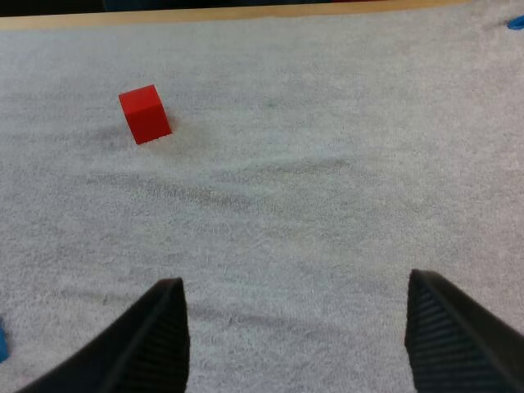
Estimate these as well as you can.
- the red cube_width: 4 cm
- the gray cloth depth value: 46 cm
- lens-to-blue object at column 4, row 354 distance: 37 cm
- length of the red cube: 6 cm
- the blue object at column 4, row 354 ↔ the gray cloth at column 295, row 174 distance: 27 cm
